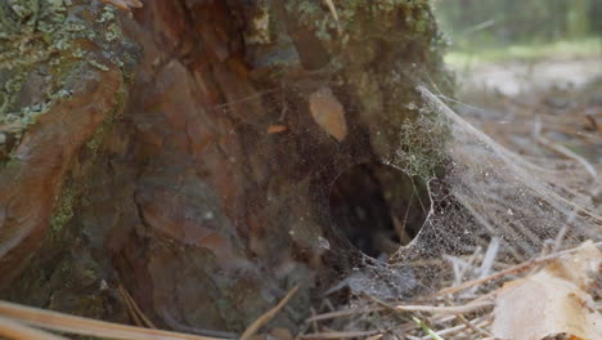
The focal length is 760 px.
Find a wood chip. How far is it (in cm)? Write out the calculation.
Pixel: (328, 112)
Opposite edges: (317, 90), (342, 139)
Size in pixels = √((342 − 317)² + (139 − 90)²) = 55 px
True size ≈ 1.4 cm
Distance = focal length × true size / size in pixels = 760 × 1.4 / 55 = 19.3 cm
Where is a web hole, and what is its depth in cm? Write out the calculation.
Pixel: (378, 207)
Opposite edges: (329, 196), (425, 219)
Size in pixels = √((425 − 329)² + (219 − 196)²) = 99 px
True size ≈ 2.7 cm
Distance = focal length × true size / size in pixels = 760 × 2.7 / 99 = 20.7 cm
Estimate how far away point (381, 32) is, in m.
0.19
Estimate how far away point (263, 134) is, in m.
0.19
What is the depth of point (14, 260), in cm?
14.9
